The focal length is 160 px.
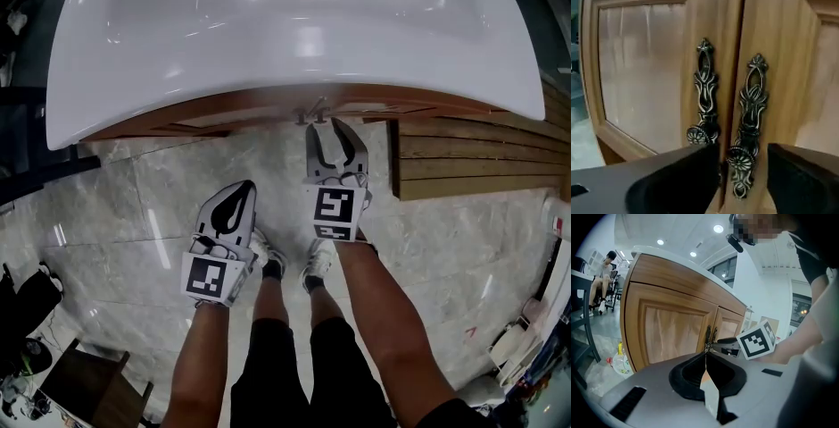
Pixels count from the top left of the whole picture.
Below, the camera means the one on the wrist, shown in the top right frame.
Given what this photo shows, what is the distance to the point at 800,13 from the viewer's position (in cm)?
7.0

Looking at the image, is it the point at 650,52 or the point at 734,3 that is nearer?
the point at 734,3

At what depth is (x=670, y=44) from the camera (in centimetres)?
13.9

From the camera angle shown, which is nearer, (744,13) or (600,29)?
(744,13)

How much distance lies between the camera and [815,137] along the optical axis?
4.04 inches

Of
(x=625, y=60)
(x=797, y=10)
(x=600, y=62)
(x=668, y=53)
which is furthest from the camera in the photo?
(x=600, y=62)

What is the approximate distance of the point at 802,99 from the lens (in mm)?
93

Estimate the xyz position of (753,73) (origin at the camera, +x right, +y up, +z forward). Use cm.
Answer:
(3.2, 2.2, 9.9)

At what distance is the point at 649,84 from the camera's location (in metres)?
0.176

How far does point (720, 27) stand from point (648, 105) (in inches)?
5.10

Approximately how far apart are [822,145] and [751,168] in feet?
0.205

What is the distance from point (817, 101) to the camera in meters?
0.091

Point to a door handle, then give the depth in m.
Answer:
(744,126), 0.118 m

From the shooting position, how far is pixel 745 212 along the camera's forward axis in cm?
16.8

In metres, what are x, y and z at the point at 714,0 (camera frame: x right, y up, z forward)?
(0.004, 0.075, 0.095)

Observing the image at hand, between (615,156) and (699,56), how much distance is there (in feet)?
1.196

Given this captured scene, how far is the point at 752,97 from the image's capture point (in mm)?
106

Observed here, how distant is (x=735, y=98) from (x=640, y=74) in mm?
120
